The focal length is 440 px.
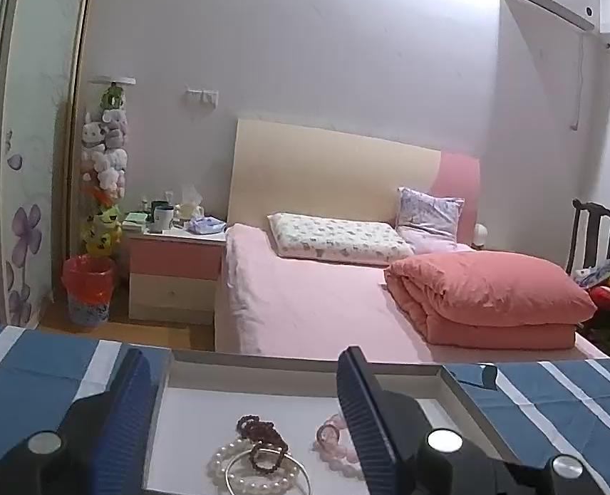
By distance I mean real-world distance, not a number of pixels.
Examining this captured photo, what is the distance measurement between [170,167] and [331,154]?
85.7 centimetres

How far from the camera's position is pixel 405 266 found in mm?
1630

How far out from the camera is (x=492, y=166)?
2.589 meters

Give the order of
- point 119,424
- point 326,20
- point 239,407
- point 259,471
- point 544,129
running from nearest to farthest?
point 119,424 → point 259,471 → point 239,407 → point 326,20 → point 544,129

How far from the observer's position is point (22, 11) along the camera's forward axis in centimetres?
119.7

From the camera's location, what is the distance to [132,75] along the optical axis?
2033mm

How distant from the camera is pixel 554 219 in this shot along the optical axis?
280.4cm

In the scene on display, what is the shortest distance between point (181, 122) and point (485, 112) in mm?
1820

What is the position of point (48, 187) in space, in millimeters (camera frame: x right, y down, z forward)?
(-1203, -290, 1801)

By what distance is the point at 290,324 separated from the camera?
52.28 inches

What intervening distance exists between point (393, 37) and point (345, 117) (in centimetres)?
56.3

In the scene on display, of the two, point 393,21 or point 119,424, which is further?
point 393,21

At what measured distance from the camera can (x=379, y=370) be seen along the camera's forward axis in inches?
19.41

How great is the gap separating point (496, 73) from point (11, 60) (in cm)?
261.5

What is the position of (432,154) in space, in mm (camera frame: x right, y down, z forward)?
(742, -532, 2418)

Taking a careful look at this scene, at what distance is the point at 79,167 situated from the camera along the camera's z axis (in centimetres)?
200.4

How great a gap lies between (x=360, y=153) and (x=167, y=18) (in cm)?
126.6

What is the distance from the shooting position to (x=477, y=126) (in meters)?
2.501

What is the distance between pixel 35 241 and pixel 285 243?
45.11 inches

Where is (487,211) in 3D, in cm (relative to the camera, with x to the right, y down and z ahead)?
(118.8, -22.8, 265.8)

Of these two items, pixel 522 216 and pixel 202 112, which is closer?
pixel 202 112

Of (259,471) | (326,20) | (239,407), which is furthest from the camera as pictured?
(326,20)
